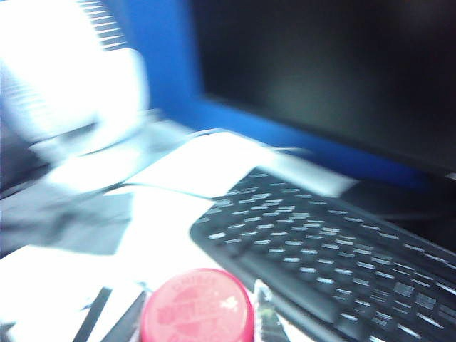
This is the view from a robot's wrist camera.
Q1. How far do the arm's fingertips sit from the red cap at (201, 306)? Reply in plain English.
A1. From the fingertips, the distance to the red cap at (201, 306) comes to 0.5 cm.

